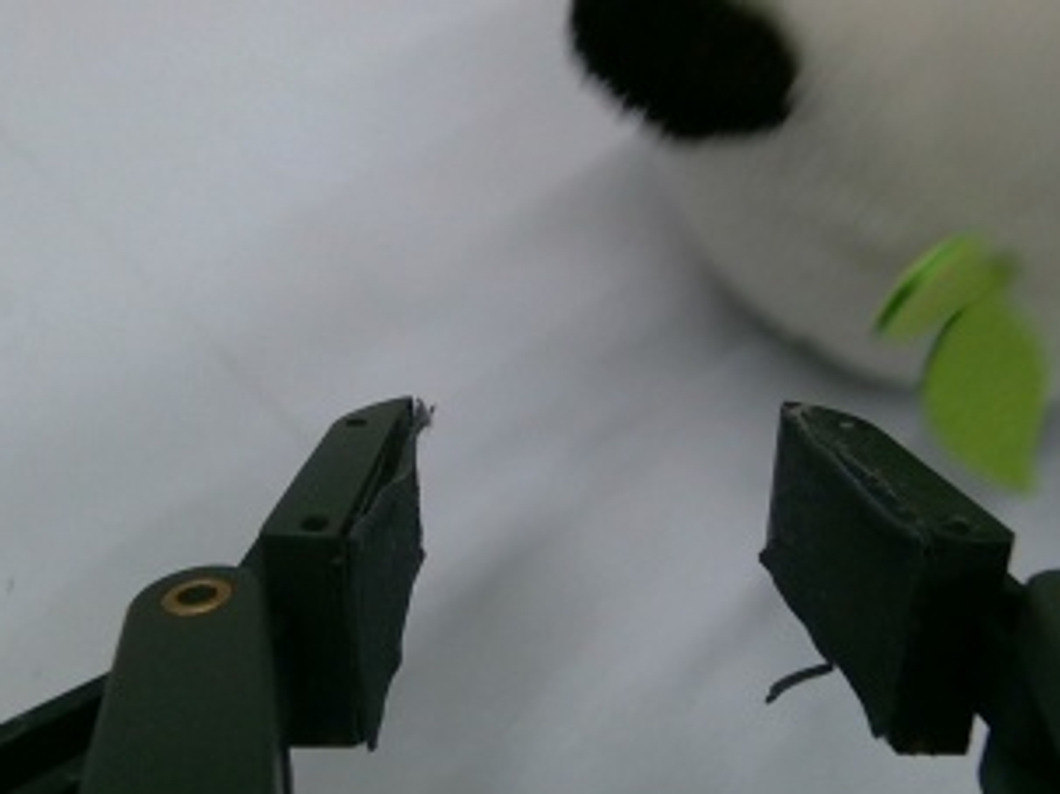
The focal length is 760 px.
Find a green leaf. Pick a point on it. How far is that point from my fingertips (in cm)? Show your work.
Where the fingertips would meet: at (596, 470), depth ≈ 11.4 cm
Green leaf: at (991, 376), depth ≈ 13.1 cm
Forward = object depth − fingertip depth = 13.1 − 11.4 = 1.7 cm
Right of the fingertips ≈ 7.0 cm
Down from the fingertips ≈ -1.5 cm
Straight-line distance = √(forward² + right² + down²) = √(1.7² + 7.0² + (-1.5)²) = 7.4 cm
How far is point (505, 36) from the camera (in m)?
0.216
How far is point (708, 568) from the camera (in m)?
0.141
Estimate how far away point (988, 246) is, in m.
0.121
